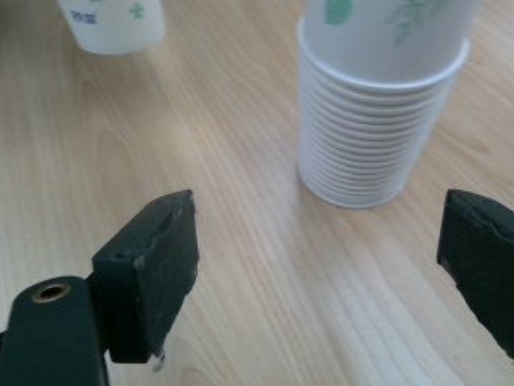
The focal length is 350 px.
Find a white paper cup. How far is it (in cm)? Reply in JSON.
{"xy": [386, 41], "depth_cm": 12.2}
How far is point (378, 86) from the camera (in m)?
0.134
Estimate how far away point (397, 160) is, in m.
0.177
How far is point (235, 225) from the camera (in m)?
0.208
